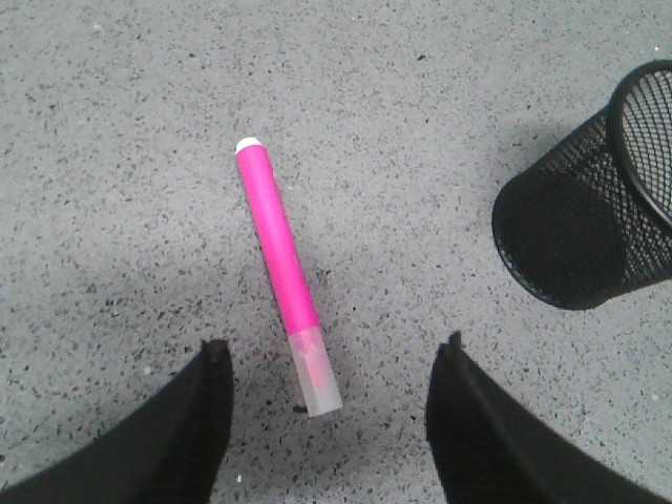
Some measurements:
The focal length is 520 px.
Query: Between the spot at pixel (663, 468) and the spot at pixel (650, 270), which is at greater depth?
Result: spot at pixel (663, 468)
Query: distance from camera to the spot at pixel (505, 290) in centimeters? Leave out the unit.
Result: 27.2
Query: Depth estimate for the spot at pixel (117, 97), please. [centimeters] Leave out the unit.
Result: 25.5
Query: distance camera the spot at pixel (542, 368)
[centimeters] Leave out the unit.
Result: 26.2
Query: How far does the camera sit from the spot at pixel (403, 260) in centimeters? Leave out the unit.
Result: 26.4
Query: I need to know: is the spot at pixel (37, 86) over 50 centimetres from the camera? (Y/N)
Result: N
